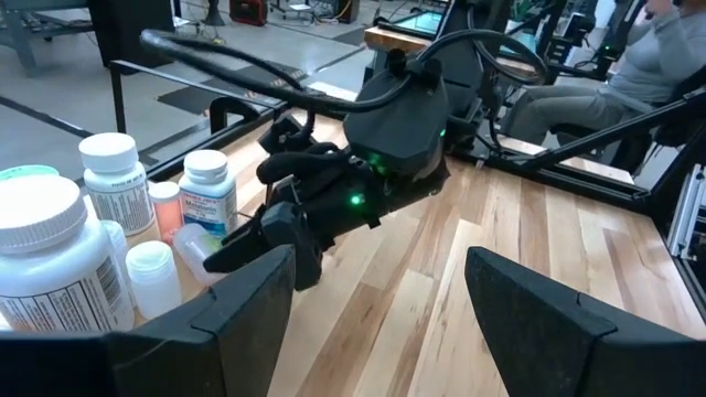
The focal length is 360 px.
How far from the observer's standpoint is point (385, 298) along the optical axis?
0.410 meters

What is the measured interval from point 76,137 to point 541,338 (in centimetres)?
257.1

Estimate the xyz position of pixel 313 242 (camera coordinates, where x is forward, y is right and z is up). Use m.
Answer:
(0.283, -0.033, -0.032)

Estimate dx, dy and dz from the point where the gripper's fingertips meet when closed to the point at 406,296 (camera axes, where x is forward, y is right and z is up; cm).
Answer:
(30.8, 5.0, -9.2)

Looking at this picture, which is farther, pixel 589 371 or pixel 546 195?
pixel 546 195

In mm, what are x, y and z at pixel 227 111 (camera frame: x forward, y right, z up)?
(691, -247, 174)

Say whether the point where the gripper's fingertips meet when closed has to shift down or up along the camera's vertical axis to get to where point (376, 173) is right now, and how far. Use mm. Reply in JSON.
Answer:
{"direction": "up", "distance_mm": 41}

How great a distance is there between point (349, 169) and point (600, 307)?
22.5 centimetres

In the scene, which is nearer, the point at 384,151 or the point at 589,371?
the point at 589,371

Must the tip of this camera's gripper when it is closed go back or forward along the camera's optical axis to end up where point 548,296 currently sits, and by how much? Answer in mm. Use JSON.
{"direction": "back", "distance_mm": 37}

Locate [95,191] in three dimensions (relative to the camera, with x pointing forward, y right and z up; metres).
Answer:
(0.331, -0.243, 0.009)

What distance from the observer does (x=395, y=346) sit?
36.3 cm

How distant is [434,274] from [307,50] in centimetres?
389.2

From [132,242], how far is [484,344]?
0.383 meters

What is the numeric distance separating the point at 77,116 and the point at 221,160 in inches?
98.37

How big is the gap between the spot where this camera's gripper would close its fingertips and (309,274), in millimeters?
186

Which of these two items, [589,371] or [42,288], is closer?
[589,371]

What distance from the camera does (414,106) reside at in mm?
250

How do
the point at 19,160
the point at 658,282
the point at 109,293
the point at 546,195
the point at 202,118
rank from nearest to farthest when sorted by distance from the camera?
the point at 109,293 → the point at 658,282 → the point at 546,195 → the point at 19,160 → the point at 202,118

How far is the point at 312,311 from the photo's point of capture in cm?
38.2

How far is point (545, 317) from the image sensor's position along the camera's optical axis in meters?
0.070

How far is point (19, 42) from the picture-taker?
8.418 feet

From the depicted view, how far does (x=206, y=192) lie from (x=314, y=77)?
304.7 cm

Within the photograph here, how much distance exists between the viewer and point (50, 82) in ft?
8.216

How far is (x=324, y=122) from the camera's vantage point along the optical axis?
2.514ft

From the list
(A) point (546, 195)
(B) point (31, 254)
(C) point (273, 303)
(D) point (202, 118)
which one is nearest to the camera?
(C) point (273, 303)

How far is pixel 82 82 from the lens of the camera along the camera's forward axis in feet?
8.519
